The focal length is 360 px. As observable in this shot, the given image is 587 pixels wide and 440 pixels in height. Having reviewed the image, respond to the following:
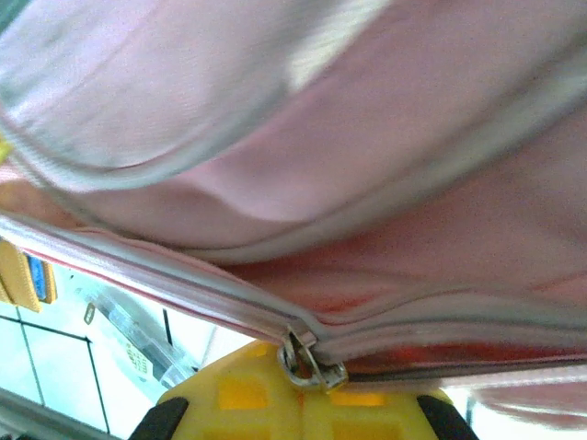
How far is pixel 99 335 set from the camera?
270mm

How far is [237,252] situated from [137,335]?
171 mm

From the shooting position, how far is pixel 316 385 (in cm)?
6.7

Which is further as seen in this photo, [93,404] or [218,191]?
[93,404]

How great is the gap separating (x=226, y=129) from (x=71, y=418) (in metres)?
0.377

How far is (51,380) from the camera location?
0.359 metres

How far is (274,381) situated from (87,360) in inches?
12.70

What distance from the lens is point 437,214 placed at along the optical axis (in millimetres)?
125

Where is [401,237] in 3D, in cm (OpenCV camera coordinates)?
(3.8, 0.6, 12.6)

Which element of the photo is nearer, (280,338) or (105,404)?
(280,338)

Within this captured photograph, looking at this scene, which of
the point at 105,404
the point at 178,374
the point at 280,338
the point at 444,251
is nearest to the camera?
the point at 280,338

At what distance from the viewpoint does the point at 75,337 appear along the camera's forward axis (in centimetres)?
31.9

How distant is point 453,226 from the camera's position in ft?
0.406

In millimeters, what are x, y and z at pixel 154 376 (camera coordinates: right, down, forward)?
(-100, 113, 258)

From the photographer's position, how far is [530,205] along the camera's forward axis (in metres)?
0.119

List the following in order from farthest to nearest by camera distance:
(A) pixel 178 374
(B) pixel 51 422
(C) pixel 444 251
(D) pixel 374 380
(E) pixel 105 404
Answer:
(B) pixel 51 422, (E) pixel 105 404, (A) pixel 178 374, (C) pixel 444 251, (D) pixel 374 380

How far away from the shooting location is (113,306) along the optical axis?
10.52 inches

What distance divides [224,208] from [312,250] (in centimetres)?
3.8

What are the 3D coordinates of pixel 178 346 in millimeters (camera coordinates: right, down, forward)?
(-83, 92, 262)

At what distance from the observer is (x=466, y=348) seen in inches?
3.55

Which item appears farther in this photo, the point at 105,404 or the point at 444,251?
the point at 105,404

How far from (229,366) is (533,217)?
107mm

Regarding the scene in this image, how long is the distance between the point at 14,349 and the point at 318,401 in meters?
0.444
